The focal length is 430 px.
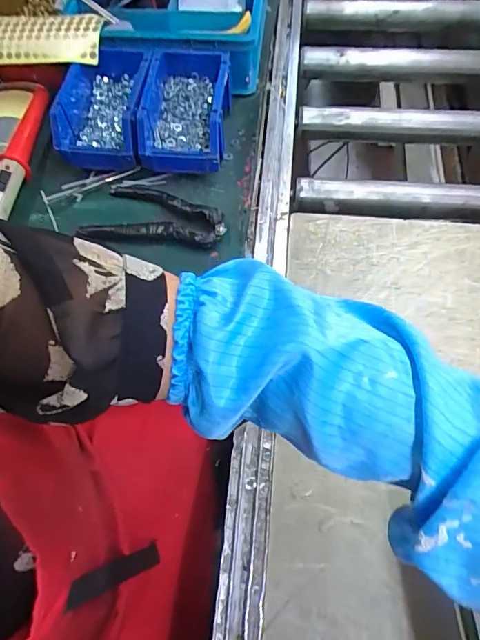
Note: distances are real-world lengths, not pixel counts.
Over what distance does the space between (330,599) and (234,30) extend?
2.158 feet

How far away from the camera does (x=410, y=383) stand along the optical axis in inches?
8.10

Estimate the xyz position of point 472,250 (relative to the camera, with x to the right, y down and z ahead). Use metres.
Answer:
(0.288, -0.086, 0.537)

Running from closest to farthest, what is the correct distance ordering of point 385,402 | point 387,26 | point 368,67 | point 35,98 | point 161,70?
point 385,402 → point 161,70 → point 35,98 → point 368,67 → point 387,26

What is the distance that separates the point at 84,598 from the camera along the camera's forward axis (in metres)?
0.429

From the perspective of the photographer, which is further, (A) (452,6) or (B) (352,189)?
(A) (452,6)

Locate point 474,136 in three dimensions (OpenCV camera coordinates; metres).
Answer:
(0.367, -0.288, 0.679)

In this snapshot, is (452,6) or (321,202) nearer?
(321,202)

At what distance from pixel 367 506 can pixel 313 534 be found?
57 millimetres

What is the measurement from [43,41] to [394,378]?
65.2 centimetres

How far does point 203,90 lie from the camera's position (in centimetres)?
60.1

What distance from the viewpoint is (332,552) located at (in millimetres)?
390

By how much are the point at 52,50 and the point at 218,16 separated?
23.4cm

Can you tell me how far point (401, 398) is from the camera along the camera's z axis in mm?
202

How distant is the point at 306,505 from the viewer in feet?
1.332

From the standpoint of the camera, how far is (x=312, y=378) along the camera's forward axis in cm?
19.9

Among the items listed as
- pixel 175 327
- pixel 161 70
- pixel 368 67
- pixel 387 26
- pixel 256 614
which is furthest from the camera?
pixel 387 26

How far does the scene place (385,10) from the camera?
31.46 inches

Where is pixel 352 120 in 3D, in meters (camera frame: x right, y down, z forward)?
(0.176, -0.312, 0.676)

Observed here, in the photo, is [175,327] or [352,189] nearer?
[175,327]

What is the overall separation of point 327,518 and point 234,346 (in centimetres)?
26.6

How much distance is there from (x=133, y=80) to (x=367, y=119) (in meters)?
0.357

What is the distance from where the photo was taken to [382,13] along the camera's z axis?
31.46 inches
